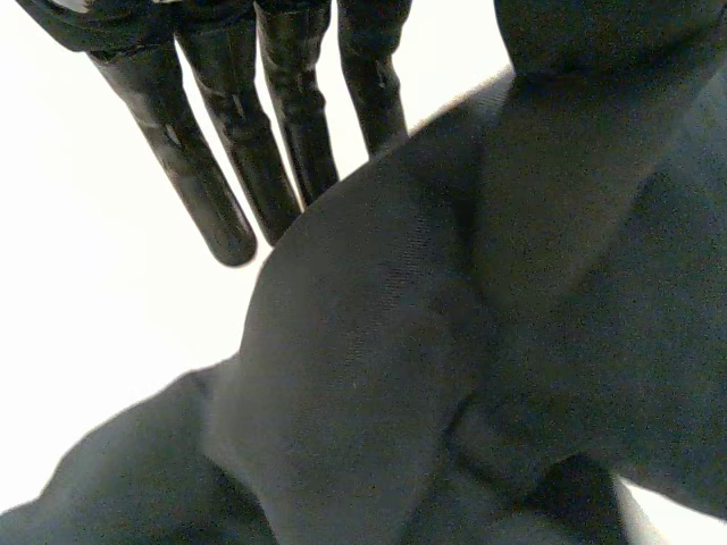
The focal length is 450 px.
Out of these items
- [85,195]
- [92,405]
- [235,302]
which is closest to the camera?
[92,405]

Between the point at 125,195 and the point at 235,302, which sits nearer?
the point at 125,195

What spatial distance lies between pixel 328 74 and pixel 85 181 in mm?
361

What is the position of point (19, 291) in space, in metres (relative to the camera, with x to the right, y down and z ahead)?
(-0.376, 0.016, 0.482)

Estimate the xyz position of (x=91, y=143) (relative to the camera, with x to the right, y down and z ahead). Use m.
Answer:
(-0.312, -0.152, 0.505)

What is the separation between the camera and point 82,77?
0.492 m

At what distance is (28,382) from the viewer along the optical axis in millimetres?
495

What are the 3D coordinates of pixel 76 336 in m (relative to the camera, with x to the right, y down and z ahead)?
(-0.336, 0.071, 0.517)

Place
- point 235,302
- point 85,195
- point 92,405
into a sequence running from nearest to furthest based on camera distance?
point 92,405
point 85,195
point 235,302

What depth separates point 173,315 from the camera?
0.575 m

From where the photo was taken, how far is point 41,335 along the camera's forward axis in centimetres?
49.7

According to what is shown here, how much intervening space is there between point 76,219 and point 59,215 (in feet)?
0.055

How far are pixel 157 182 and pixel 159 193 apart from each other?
1.4cm

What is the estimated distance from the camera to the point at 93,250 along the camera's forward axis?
51.8 centimetres

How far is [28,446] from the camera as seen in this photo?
1.205ft

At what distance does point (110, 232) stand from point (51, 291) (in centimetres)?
9.1

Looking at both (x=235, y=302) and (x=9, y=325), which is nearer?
(x=9, y=325)

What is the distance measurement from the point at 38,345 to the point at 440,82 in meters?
0.680

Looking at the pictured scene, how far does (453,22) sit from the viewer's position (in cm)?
74.8

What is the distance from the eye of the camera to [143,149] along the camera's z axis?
53.5cm

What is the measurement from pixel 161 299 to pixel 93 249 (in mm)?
97

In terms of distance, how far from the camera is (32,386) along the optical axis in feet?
1.632
